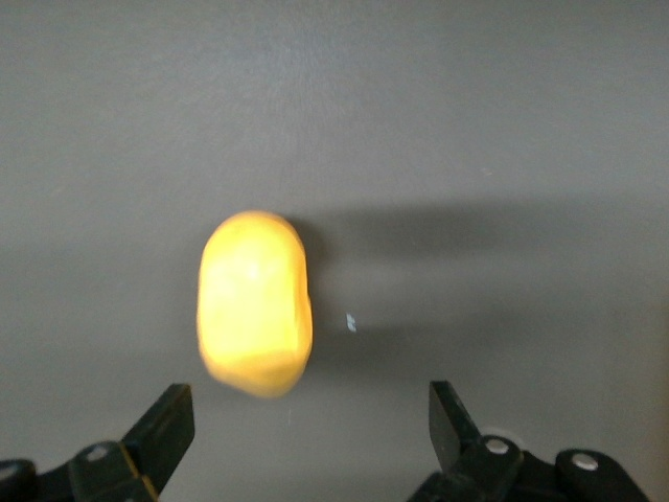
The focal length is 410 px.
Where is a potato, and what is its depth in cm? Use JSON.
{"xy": [253, 303], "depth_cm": 18.6}
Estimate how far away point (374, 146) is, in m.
0.218
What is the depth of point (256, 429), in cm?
25.4
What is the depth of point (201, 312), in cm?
19.5
